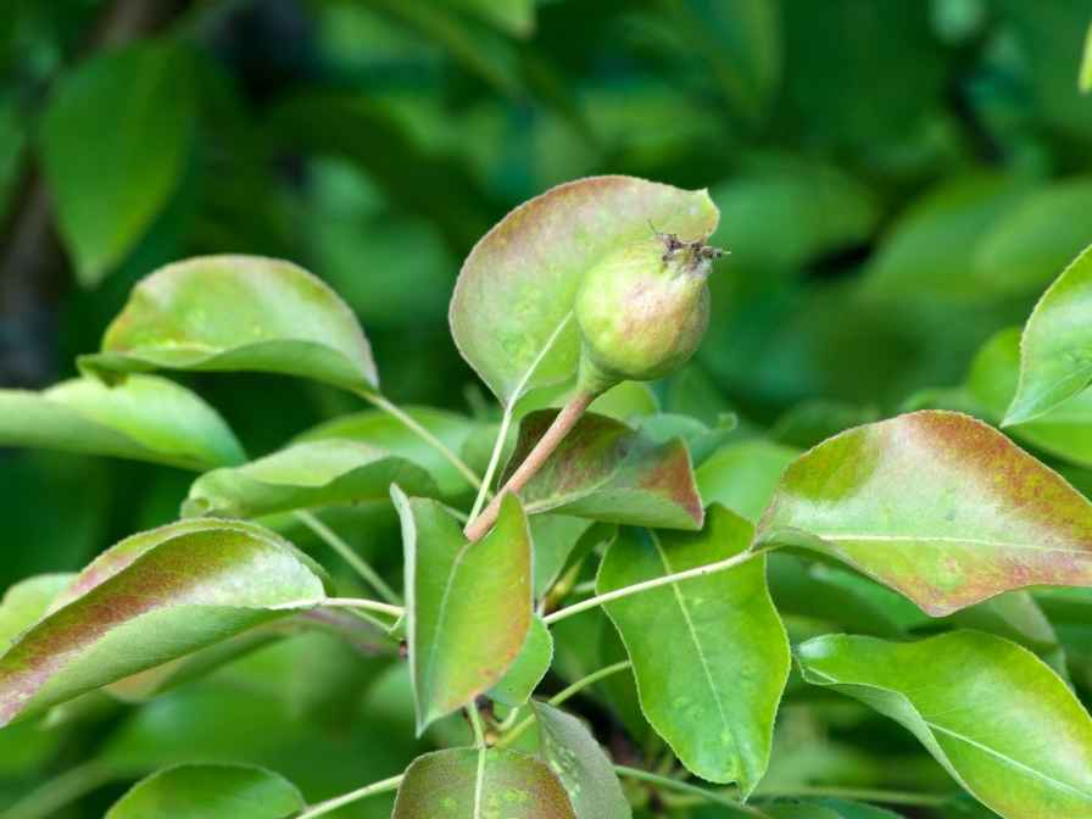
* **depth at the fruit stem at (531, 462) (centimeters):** 40.4
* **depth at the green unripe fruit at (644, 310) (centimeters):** 38.2
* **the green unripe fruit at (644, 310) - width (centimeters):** 2.1
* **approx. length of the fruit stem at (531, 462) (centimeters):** 3.2
